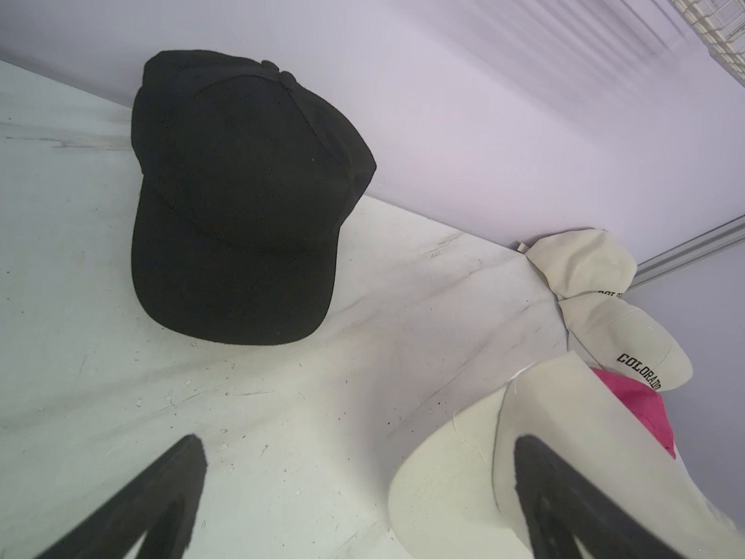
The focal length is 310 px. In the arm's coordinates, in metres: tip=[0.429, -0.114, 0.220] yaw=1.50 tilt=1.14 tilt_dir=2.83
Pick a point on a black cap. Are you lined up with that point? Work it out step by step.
Black cap: at (260, 166)
Going straight down, the gripper lands at: (244, 488)
Error right in the picture ≈ -0.049 m, after correcting for the viewing angle (in raw pixels, the point is right of the landing spot)
Error up in the picture ≈ 0.191 m
Picture right, in the arm's axes = (cos(yaw), sin(yaw)) = (cos(1.50), sin(1.50)) = (0.071, 0.997)
Picture up, in the arm's axes = (-sin(yaw), cos(yaw)) = (-0.997, 0.071)
Move = error right * picture right + error up * picture up = -0.049 * (0.071, 0.997) + 0.191 * (-0.997, 0.071) = (-0.194, -0.035) m
New position = tip + move = (0.429, -0.114) + (-0.194, -0.035) = (0.235, -0.149) m
Distance to move = sqrt((-0.194)^2 + (-0.035)^2) = 0.197 m
Lined up (within 0.02 m)? 0.197 >= 0.02, so no
